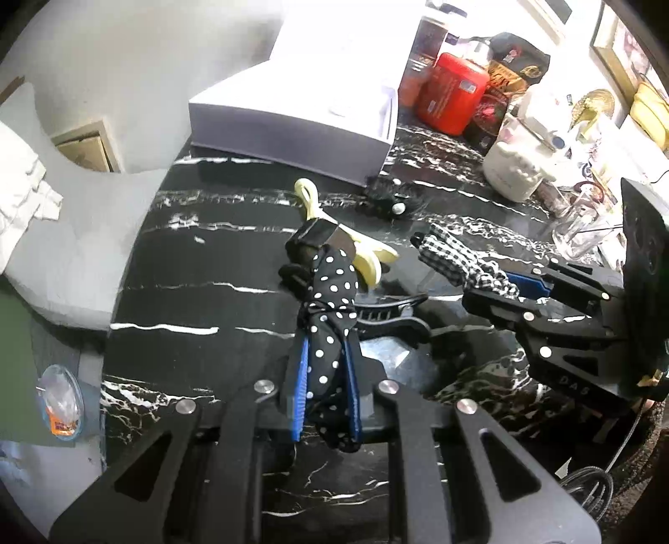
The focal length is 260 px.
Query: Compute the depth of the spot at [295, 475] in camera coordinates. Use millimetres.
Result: 118
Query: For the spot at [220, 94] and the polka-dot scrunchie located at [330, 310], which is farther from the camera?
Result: spot at [220, 94]
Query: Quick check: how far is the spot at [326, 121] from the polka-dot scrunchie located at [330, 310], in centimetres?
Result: 18.2
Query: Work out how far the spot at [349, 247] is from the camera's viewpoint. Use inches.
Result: 6.5
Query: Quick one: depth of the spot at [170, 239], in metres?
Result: 0.186
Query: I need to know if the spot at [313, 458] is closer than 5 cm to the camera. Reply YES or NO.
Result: NO
